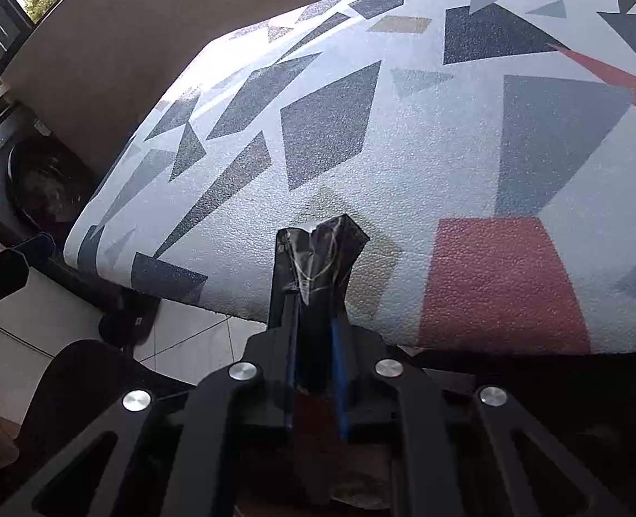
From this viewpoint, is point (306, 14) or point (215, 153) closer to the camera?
point (215, 153)

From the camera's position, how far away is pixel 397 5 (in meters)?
0.356

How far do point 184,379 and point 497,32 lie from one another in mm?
983

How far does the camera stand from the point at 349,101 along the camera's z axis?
0.894 ft

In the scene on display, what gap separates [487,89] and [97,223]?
48.2 centimetres

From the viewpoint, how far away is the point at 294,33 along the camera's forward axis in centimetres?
44.6

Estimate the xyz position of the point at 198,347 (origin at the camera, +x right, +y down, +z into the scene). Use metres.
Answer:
(-0.328, 0.254, 0.882)

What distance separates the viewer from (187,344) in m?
0.911

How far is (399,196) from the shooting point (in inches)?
7.73

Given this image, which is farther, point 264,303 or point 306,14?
point 306,14

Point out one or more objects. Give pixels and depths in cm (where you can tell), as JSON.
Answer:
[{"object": "washing machine", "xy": [20, 183]}, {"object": "table", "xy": [477, 100], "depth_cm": 20.5}, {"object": "small dark carton", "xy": [318, 263], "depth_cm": 11.5}]

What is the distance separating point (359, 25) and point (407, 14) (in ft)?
0.219

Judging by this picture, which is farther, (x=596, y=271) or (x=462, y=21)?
(x=462, y=21)

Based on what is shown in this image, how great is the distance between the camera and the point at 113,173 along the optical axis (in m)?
0.477

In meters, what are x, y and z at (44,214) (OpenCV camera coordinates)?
(-0.978, -0.127, 0.915)

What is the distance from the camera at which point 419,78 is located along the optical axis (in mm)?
248

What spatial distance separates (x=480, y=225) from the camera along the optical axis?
162 millimetres

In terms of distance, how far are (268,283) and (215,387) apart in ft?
0.449
